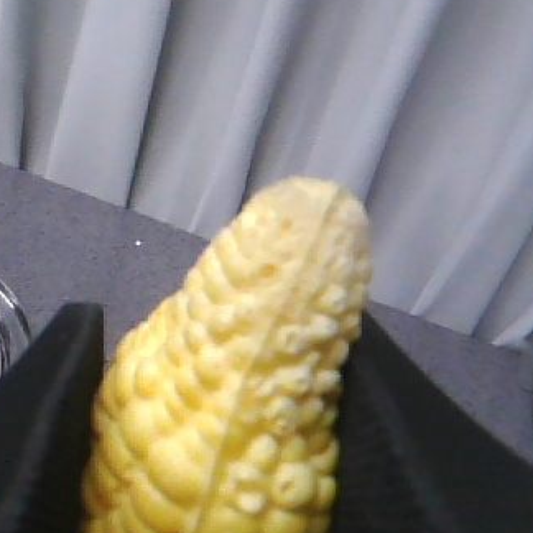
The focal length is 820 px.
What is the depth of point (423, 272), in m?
0.87
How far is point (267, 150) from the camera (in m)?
0.85
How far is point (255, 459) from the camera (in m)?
0.10
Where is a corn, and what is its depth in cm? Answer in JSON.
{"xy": [209, 477], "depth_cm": 9.3}
